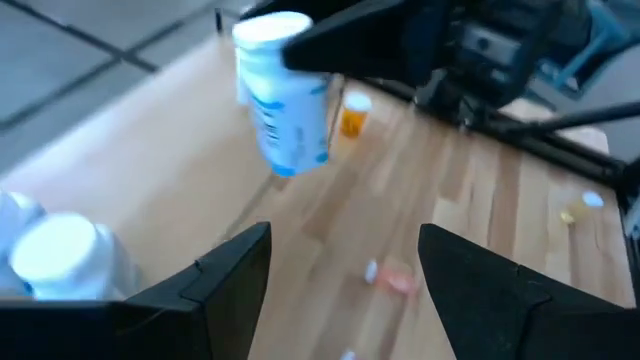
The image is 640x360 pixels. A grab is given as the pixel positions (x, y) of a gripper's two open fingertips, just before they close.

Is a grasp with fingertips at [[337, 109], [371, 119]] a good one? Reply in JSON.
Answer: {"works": true}

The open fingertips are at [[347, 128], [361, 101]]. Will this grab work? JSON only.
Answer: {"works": true}

